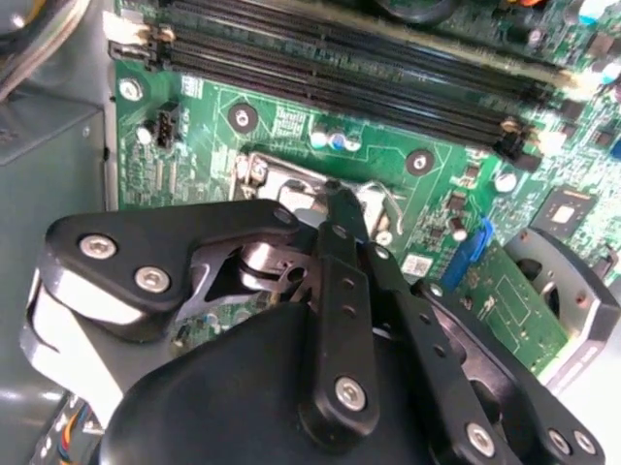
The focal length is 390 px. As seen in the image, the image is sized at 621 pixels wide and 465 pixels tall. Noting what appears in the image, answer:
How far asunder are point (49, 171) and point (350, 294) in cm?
11.6

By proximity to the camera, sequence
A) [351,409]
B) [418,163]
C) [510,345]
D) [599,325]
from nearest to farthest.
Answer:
[351,409] → [599,325] → [510,345] → [418,163]

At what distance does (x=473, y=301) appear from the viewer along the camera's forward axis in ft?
0.548

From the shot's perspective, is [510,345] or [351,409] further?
[510,345]

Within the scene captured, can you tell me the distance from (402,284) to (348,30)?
86 millimetres

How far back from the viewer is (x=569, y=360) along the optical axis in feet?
0.400

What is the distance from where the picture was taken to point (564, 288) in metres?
0.127

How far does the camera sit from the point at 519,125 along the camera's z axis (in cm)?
14.5

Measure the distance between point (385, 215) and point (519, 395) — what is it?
95 millimetres

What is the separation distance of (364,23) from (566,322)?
111 mm

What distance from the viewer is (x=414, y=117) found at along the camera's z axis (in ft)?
0.479

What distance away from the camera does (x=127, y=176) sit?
16.8cm

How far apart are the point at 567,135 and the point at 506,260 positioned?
56mm

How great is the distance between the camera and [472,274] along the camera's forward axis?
0.172 meters

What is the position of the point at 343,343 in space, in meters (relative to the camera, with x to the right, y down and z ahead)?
(0.006, 0.022, 0.074)

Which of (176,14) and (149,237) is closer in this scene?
(149,237)

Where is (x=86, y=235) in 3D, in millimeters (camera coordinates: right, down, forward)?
(-43, 1, 73)

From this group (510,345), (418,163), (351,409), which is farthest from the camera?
(418,163)

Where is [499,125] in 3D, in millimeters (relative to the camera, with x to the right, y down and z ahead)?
(73, -41, 147)

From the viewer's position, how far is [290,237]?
0.111 meters

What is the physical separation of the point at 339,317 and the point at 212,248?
3.4 cm

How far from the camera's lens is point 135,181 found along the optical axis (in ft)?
0.557

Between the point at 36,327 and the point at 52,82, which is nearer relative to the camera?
the point at 36,327
